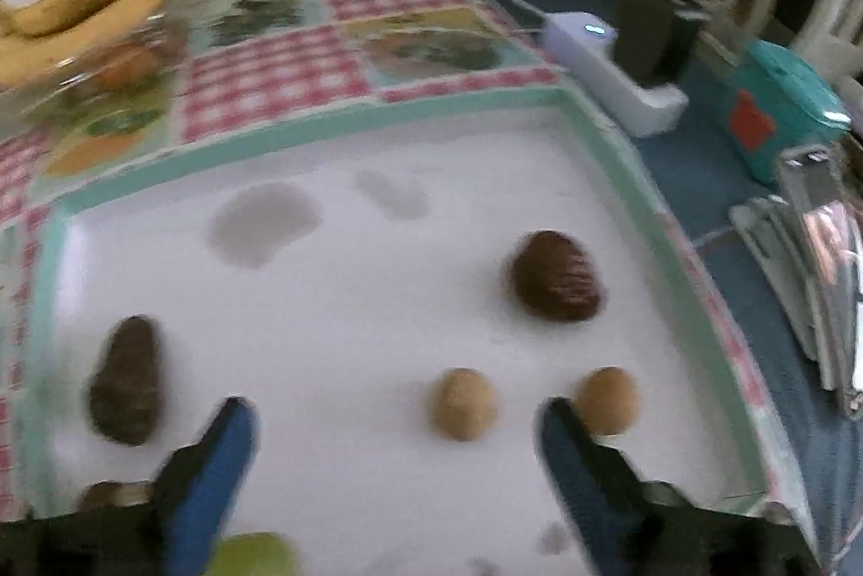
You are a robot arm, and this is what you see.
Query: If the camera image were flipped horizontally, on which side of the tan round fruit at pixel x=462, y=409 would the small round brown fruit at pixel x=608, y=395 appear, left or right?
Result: left
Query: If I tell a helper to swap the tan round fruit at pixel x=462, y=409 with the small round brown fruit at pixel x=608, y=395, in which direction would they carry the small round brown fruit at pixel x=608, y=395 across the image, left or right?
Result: left
